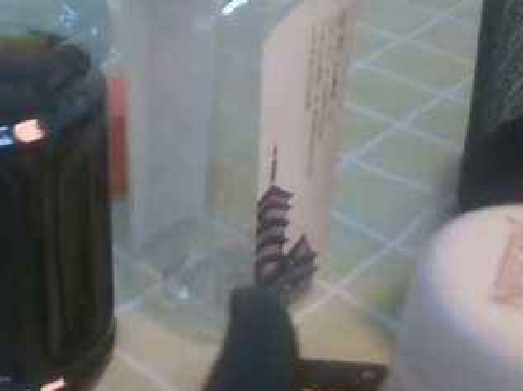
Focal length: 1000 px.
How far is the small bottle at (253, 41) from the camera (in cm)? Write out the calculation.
Actual size: about 6.7 cm
Edge pixels: (126, 41), (350, 41)
Apparent size = 350 - 126 = 224 px
Distance = focal length * actual size / apparent size = 1000 * 6.7 / 224 = 29.9 cm
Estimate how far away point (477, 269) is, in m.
0.113
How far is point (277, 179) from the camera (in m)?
0.305
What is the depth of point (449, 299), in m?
0.110
